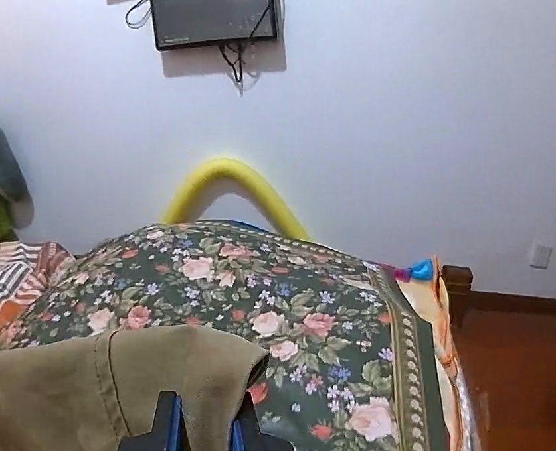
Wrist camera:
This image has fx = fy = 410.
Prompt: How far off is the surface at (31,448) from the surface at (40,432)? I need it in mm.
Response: about 11 mm

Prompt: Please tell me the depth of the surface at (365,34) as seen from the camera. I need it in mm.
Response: about 1230 mm

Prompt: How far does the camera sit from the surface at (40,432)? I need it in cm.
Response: about 14.3 cm

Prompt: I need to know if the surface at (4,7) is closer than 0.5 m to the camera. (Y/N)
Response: N

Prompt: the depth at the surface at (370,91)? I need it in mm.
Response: about 1307 mm

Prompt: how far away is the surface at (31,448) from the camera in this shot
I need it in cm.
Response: about 14.0 cm

